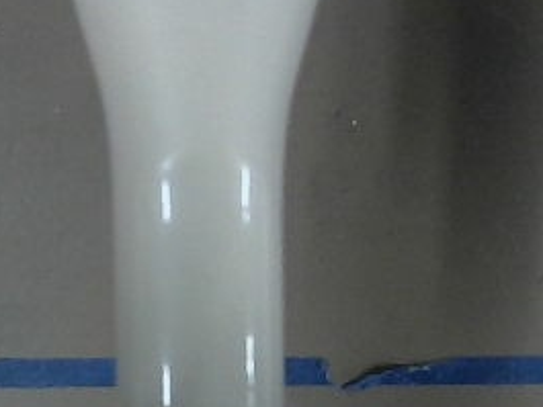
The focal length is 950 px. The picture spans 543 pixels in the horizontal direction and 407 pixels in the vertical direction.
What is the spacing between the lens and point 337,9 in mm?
280

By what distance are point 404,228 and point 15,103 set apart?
0.125 m

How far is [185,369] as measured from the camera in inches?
4.72

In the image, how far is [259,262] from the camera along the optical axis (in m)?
0.122

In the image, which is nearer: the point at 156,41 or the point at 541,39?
the point at 156,41

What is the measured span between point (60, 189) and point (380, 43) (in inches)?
4.08

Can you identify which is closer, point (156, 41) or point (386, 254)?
point (156, 41)

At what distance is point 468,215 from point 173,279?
0.198 metres

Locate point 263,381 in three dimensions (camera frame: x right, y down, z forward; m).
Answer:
(-0.001, 0.023, 0.123)

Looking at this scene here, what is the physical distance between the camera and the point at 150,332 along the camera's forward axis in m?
0.121

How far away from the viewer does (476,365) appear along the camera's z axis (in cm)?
31.8

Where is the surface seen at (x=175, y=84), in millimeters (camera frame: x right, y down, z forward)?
(-12, -15, 118)

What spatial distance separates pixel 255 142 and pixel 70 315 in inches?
7.30

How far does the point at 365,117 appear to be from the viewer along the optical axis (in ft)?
0.951

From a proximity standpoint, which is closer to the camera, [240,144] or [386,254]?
[240,144]

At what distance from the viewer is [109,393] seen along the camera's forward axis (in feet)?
0.987

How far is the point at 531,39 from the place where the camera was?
291 mm

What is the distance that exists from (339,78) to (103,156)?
0.240ft

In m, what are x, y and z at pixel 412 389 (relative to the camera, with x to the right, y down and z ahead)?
(0.045, 0.061, 0.317)

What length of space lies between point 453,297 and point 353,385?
0.042 metres

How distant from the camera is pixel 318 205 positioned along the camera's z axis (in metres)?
0.295
